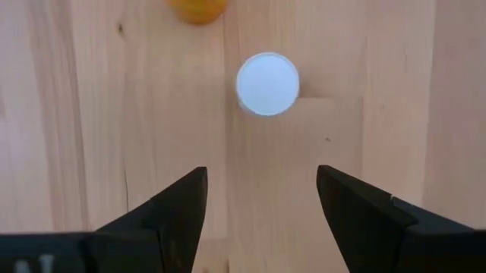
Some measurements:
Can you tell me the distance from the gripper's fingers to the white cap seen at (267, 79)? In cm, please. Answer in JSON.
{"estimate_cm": 4.2}
